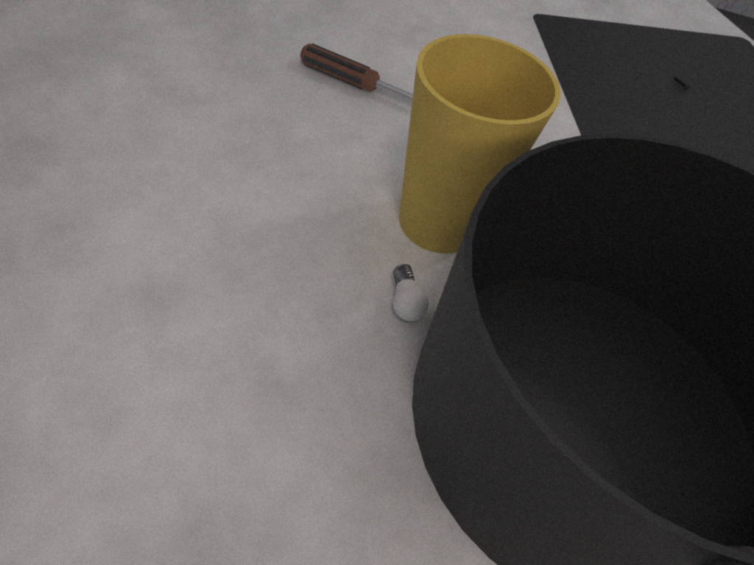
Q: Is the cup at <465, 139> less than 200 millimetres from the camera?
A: nope
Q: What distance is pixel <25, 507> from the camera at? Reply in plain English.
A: The depth is 258 millimetres.
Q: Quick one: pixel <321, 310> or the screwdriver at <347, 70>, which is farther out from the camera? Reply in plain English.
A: the screwdriver at <347, 70>
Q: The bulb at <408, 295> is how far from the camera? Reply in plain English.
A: Its depth is about 334 millimetres.
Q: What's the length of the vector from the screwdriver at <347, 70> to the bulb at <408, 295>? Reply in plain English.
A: It comes to 219 millimetres.
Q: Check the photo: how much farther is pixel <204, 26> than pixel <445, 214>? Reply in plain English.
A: Looks like 143 millimetres.
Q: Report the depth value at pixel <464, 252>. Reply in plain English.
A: 231 millimetres, roughly.
